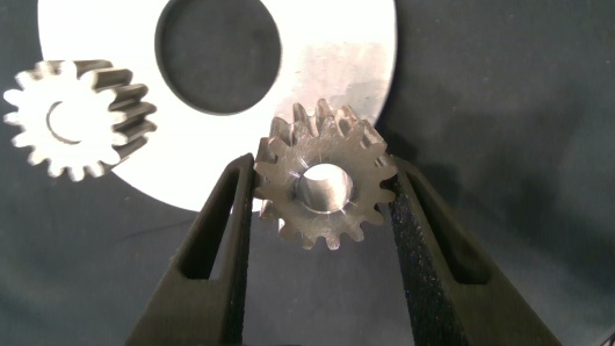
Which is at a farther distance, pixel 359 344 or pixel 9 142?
pixel 359 344

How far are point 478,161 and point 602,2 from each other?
3.04 inches

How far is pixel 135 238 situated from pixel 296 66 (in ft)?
0.375

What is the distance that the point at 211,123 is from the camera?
0.160 metres

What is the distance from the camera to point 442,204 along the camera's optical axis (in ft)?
0.324

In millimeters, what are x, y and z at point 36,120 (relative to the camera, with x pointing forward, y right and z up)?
(123, -92, 18)

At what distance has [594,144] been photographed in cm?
17.5

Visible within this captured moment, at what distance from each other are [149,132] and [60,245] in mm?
81

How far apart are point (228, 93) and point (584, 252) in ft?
0.618

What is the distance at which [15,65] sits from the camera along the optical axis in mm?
156

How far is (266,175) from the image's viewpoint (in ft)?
0.350

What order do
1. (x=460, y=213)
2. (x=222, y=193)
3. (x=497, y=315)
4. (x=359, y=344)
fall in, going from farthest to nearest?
1. (x=359, y=344)
2. (x=460, y=213)
3. (x=222, y=193)
4. (x=497, y=315)

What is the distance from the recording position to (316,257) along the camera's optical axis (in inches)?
7.40

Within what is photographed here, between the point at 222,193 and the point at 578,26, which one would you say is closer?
the point at 222,193

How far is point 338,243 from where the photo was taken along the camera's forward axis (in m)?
0.115

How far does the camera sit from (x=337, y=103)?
159mm

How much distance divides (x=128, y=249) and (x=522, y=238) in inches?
7.70

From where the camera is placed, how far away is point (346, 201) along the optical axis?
0.368ft

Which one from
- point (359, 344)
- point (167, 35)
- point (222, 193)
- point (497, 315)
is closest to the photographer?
point (497, 315)

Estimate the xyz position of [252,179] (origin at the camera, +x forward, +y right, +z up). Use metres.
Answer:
(0.109, -0.016, -0.002)

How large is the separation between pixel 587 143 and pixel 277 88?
141 millimetres

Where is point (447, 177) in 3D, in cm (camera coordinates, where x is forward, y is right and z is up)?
(17.7, 6.4, -0.2)
